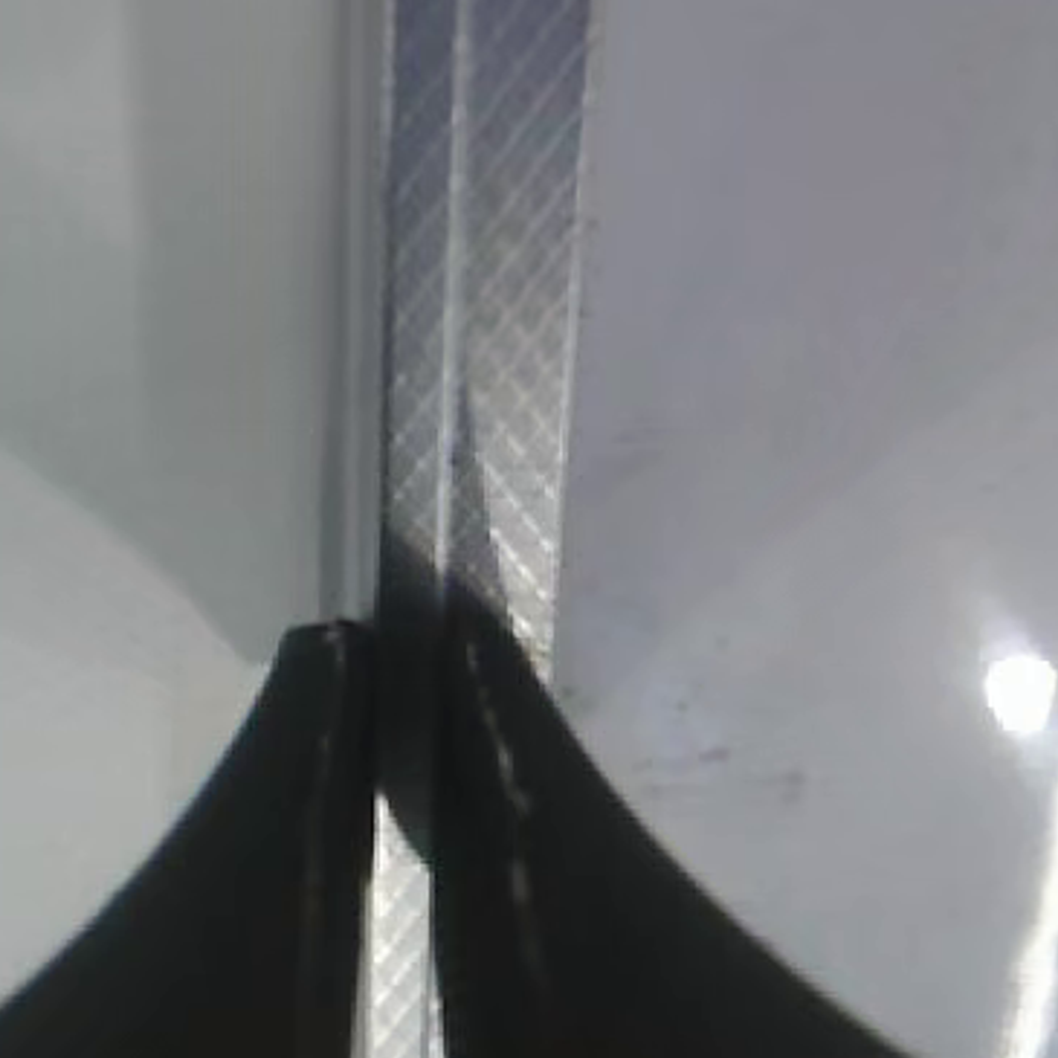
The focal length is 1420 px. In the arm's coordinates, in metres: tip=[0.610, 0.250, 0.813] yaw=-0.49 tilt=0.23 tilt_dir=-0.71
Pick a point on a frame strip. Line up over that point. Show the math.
Frame strip: pixel (505, 146)
Where the gripper would land: (385, 721)
Offset right in the picture ≈ 0.008 m
Offset up in the picture ≈ 0.052 m
Picture right, in the arm's axes = (cos(yaw), sin(yaw)) = (cos(-0.49), sin(-0.49)) = (0.882, -0.471)
Picture up, in the arm's axes = (-sin(yaw), cos(yaw)) = (0.471, 0.882)
Move = offset right × picture right + offset up × picture up = 0.008 × (0.882, -0.471) + 0.052 × (0.471, 0.882) = (0.032, 0.042) m
New position = tip + move = (0.610, 0.250) + (0.032, 0.042) = (0.642, 0.292) m
Length of the move = √(0.032² + 0.042²) = 0.053 m
Already lined up (within 0.02 m)? 0.053 ≥ 0.02, so no
